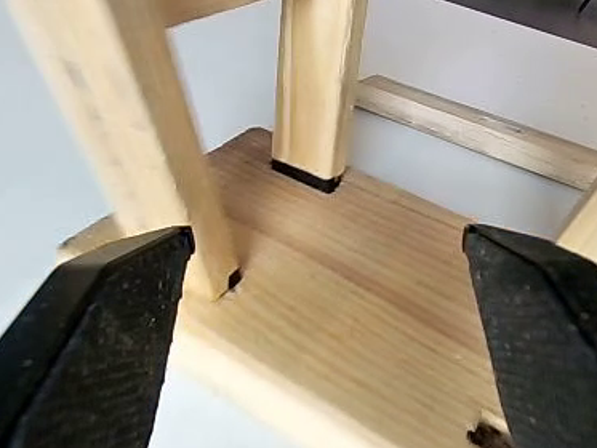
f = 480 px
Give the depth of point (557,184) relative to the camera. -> about 32.5 centimetres
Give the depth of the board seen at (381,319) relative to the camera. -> about 19.4 centimetres
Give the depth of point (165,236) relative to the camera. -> about 9.3 centimetres
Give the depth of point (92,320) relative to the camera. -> about 6.5 centimetres
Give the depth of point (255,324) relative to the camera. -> about 18.6 centimetres
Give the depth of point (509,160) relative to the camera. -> about 33.4 centimetres
